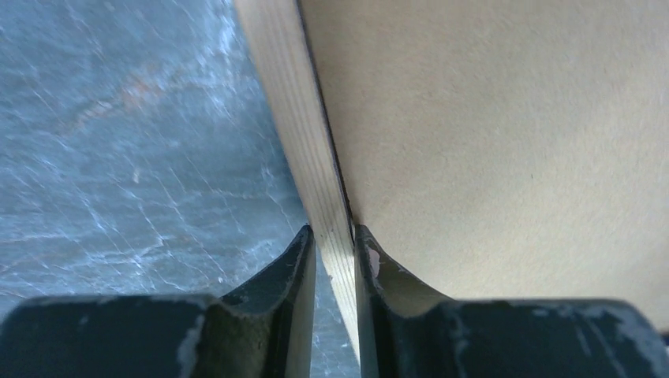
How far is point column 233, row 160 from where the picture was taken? 13.5cm
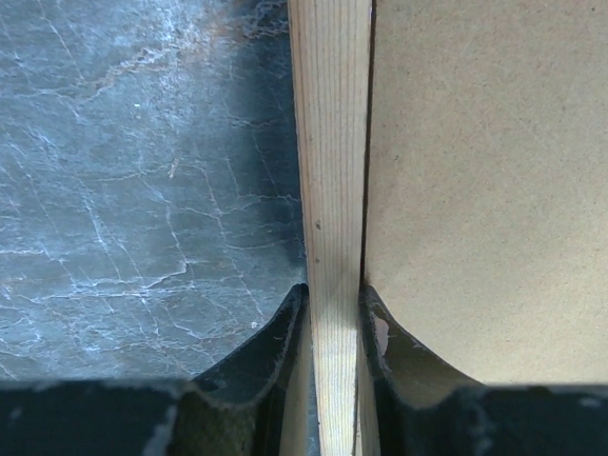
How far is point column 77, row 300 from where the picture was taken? 15.9cm
